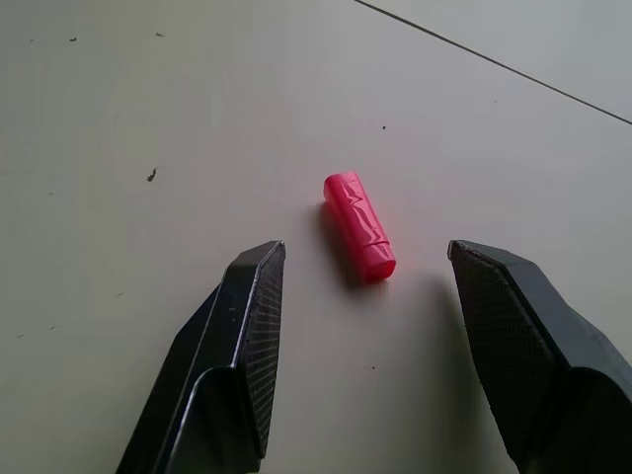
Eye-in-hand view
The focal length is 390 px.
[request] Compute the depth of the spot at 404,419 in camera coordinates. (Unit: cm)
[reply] Around 8.6 centimeters.
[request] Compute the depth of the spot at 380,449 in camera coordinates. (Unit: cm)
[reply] Around 8.2 centimeters.
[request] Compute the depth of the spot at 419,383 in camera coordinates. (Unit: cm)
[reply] Around 9.1 centimeters.
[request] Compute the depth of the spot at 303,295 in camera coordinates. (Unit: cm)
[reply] Around 10.4 centimeters.
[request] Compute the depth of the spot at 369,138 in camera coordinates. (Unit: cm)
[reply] Around 13.7 centimeters.
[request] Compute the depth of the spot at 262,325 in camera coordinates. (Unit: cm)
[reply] Around 7.3 centimeters.
